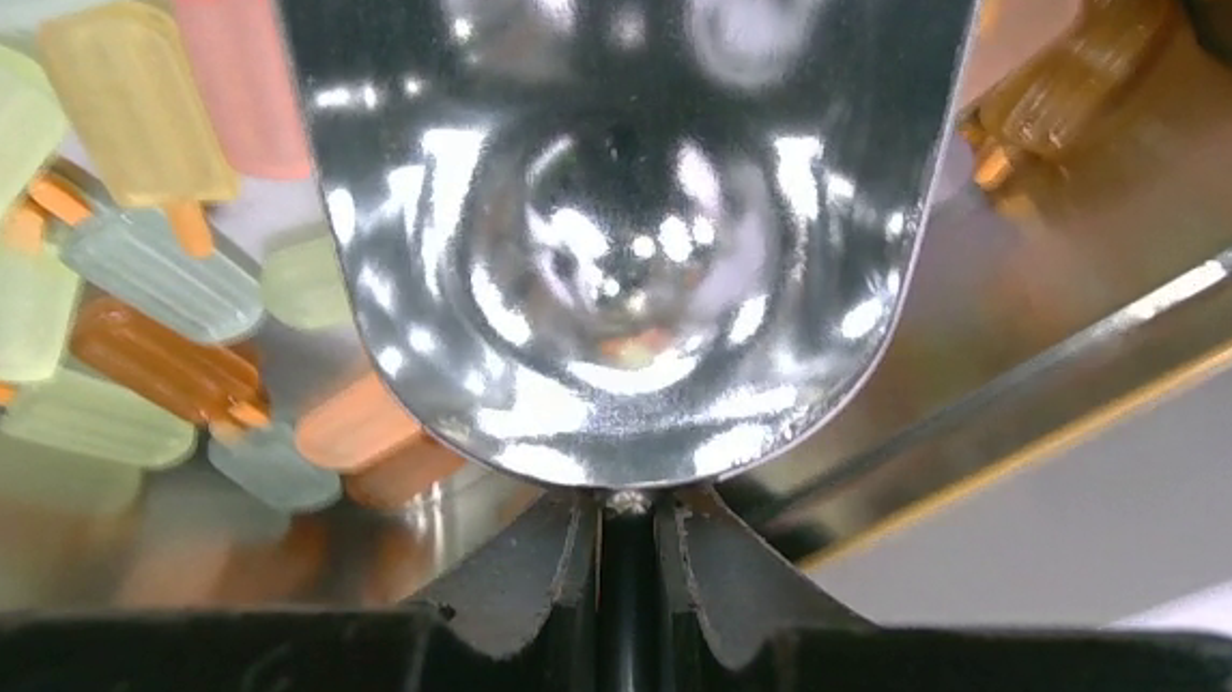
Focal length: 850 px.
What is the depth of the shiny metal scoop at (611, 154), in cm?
9.1
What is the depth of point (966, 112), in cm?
12.6
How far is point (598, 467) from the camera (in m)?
0.101
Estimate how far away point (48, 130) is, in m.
0.097
